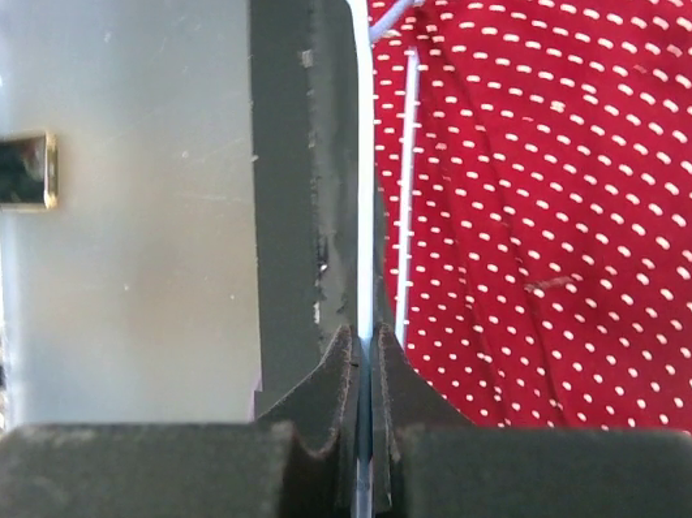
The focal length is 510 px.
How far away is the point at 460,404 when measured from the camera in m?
0.295

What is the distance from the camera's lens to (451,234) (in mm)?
299

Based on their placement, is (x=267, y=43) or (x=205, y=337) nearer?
(x=267, y=43)

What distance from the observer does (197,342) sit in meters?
0.434

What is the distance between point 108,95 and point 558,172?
41.7 cm

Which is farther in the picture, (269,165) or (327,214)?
(269,165)

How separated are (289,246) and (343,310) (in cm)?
6.4

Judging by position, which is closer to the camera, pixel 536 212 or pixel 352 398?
pixel 352 398

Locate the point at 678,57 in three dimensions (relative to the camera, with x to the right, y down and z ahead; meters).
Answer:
(0.158, -0.096, 0.236)

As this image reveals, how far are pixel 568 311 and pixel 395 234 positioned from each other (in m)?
0.112

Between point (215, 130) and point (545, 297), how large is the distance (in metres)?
0.288

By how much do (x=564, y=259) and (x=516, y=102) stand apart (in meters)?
0.091

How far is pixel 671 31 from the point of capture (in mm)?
237

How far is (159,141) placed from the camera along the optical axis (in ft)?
1.491

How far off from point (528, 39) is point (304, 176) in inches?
6.86

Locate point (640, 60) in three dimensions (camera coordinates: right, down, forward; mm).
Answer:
(146, -99, 247)

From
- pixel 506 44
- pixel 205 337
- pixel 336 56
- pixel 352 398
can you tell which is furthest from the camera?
pixel 205 337

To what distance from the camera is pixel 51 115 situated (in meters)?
0.540

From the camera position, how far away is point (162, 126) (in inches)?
17.80

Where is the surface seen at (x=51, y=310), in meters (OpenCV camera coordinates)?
(-0.308, 0.054, 0.547)

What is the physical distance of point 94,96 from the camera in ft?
1.646

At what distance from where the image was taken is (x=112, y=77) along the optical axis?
19.18 inches

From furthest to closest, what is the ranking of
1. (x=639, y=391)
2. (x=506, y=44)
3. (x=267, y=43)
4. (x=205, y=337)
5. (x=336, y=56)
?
(x=205, y=337) → (x=267, y=43) → (x=336, y=56) → (x=506, y=44) → (x=639, y=391)
